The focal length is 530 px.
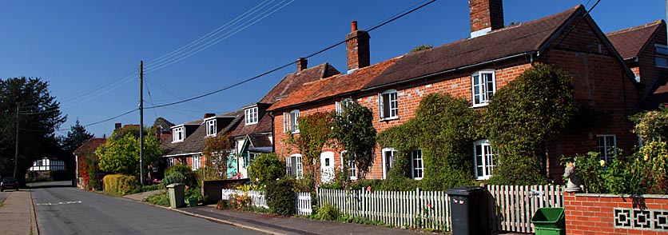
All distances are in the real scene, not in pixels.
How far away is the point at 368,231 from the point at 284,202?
5.42 metres

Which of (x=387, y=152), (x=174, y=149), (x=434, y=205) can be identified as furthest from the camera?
(x=174, y=149)

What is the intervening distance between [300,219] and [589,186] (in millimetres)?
9597

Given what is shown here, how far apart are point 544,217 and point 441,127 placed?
21.0 feet

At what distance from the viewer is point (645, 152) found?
10586mm

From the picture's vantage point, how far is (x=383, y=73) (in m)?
21.9

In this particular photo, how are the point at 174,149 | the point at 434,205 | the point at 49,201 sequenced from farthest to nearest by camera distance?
the point at 174,149
the point at 49,201
the point at 434,205

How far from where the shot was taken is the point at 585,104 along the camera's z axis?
15867mm

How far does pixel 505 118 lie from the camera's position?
49.0ft

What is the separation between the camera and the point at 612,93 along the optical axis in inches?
662

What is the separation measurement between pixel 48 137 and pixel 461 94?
7273 cm

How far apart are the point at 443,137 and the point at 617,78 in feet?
19.6

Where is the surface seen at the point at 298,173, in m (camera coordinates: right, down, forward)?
(-1.72, 2.69, 25.81)

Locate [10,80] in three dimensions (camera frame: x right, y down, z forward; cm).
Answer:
(-4459, -513, 7356)

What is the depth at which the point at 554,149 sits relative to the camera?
14805 mm

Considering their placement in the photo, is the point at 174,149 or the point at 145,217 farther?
the point at 174,149

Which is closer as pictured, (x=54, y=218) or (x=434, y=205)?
(x=434, y=205)

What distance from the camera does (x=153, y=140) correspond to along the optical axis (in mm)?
46375

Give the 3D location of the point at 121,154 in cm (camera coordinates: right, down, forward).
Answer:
(-1770, 309, 4431)

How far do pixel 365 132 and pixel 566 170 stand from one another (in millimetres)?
10984

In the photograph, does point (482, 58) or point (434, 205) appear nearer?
point (434, 205)

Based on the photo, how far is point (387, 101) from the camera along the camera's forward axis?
20.8 meters

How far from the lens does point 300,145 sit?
2492cm
